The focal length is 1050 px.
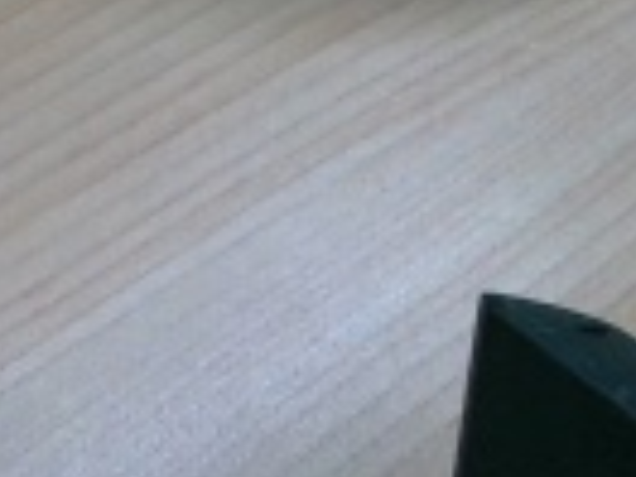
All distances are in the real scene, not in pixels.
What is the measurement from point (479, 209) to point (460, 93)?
2.5 cm

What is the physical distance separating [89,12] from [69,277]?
0.203 ft

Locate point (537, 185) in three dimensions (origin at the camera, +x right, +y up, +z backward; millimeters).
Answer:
(32, 8, -174)

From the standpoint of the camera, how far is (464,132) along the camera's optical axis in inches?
7.09

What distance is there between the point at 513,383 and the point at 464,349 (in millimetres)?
56

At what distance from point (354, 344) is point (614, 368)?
2.50 inches

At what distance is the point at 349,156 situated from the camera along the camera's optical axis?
0.17 meters

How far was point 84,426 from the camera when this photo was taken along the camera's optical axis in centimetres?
13.6

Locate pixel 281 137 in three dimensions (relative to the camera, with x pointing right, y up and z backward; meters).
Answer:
(-0.007, 0.016, -0.175)

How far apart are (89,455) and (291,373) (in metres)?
0.03

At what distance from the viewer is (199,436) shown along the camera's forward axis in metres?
0.14

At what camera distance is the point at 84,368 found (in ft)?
0.46

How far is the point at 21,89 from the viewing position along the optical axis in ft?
0.58

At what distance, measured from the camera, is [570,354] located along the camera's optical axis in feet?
0.30

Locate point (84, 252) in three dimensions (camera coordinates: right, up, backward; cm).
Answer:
(-3.5, -0.2, -15.5)

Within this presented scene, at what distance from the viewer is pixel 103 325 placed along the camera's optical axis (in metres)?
0.15

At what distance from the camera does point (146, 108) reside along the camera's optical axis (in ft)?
0.58
